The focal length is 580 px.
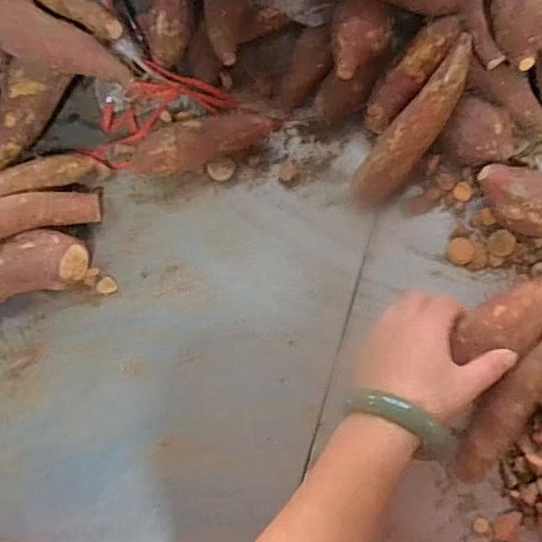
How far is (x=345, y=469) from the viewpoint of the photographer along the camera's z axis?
37.2 centimetres

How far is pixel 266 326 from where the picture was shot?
0.541 metres

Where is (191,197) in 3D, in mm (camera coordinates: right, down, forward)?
(-77, -74, 577)

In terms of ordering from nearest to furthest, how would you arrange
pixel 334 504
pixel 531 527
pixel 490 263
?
pixel 334 504
pixel 531 527
pixel 490 263

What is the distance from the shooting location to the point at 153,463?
0.531 metres

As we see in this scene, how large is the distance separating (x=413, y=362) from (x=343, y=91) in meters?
0.273

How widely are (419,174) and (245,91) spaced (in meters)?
0.195

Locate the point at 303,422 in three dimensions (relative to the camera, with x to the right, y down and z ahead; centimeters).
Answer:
(3.0, 13.5, 51.7)

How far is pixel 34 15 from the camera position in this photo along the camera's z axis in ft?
1.642

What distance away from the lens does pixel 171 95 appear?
1.869ft

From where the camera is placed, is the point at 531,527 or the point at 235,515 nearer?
the point at 531,527

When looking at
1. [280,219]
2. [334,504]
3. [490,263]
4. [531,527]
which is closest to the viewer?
[334,504]

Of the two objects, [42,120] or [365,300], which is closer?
[365,300]

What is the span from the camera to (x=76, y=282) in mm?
561

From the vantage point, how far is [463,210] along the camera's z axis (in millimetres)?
517

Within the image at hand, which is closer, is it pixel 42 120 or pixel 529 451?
pixel 529 451

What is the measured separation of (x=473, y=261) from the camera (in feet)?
1.658

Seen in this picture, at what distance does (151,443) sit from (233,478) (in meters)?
0.080

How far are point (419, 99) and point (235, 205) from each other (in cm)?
20.2

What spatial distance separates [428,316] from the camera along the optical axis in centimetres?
43.1

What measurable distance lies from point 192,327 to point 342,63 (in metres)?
0.276

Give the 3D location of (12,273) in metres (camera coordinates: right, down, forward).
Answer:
(-0.235, 0.002, 0.551)

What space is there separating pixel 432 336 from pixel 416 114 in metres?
0.197
